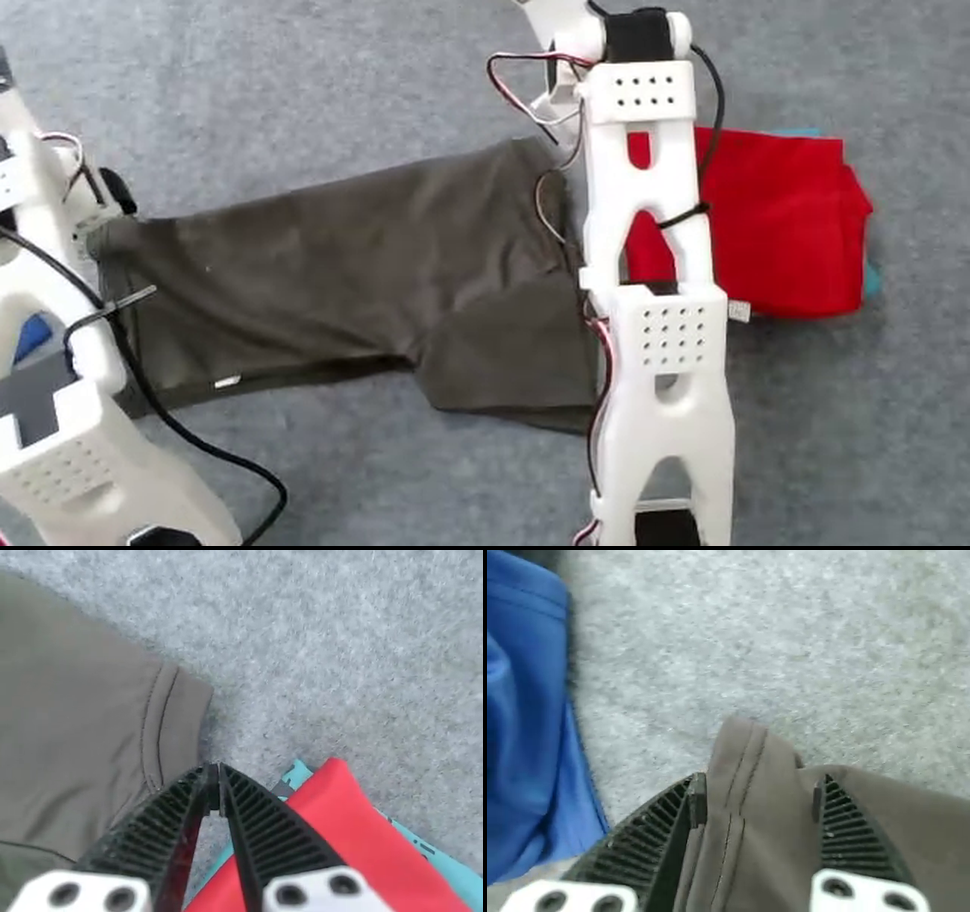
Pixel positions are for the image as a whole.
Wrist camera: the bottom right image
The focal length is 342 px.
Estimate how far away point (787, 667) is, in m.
0.160
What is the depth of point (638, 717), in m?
0.162
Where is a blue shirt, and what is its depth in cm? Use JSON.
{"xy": [525, 701], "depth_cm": 13.8}
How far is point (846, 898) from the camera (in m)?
0.071
